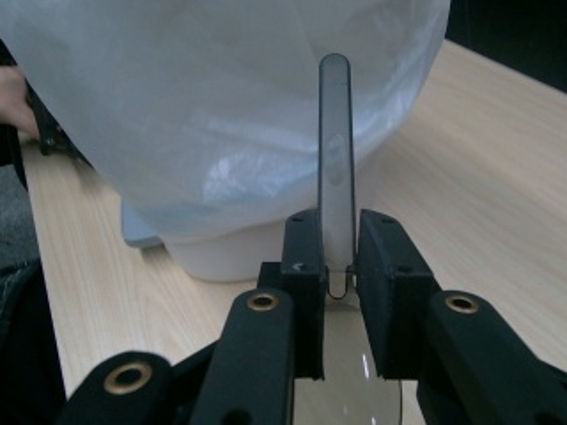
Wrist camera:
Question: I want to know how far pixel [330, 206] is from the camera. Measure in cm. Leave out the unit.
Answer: 10.1

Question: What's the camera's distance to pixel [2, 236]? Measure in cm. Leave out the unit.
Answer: 126.6

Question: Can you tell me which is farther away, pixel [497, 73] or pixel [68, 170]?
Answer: pixel [497, 73]

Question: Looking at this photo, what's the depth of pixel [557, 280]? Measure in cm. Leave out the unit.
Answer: 28.4

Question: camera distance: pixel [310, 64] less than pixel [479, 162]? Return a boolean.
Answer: True

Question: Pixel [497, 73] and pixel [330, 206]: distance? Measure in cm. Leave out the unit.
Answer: 50.8

